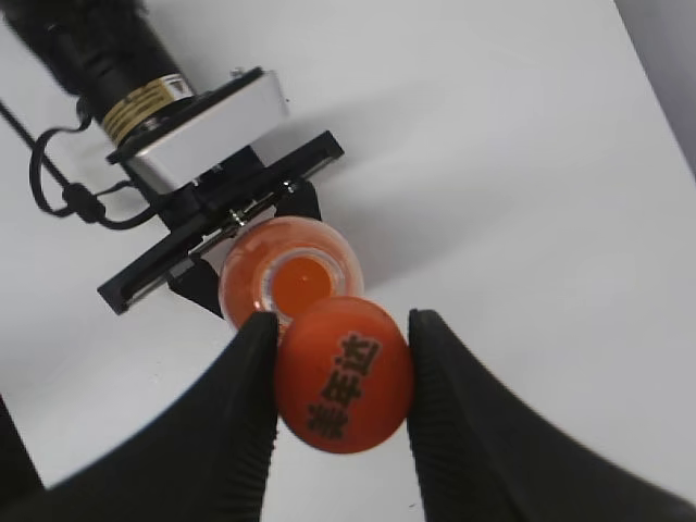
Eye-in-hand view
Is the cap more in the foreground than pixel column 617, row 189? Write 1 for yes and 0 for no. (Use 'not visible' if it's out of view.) 1
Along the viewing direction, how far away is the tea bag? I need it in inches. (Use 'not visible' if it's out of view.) not visible
